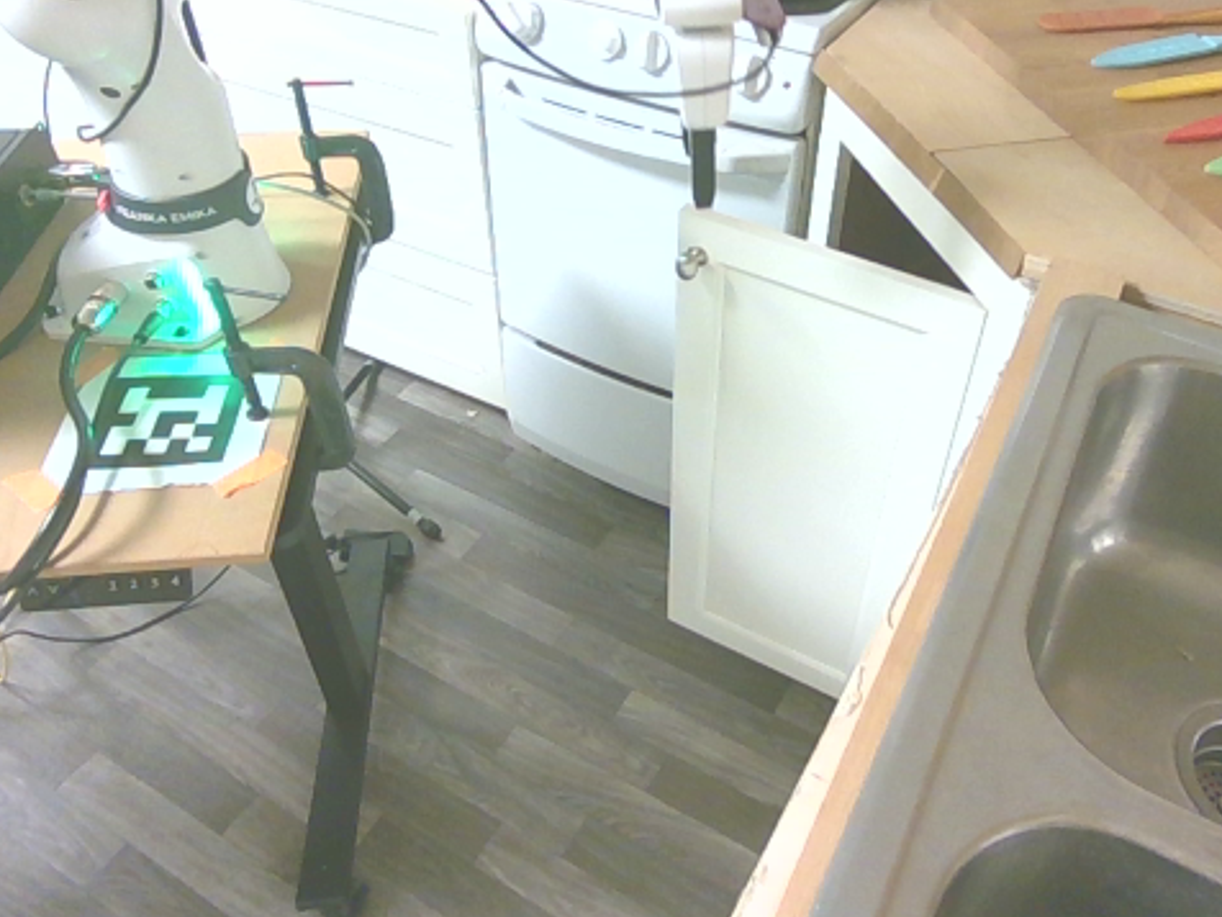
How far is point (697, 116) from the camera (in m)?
0.80
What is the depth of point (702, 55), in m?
0.78
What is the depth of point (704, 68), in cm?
78.0
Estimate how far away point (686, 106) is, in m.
0.80
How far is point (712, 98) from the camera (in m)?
0.79
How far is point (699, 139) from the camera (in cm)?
85.9
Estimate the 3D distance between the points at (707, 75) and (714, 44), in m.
0.02
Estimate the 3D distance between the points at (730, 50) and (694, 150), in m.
0.11
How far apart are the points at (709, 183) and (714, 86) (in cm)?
12.4
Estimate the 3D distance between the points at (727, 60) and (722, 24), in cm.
2.7
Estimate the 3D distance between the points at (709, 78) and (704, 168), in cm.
11.2
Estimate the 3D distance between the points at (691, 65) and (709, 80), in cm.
1.9
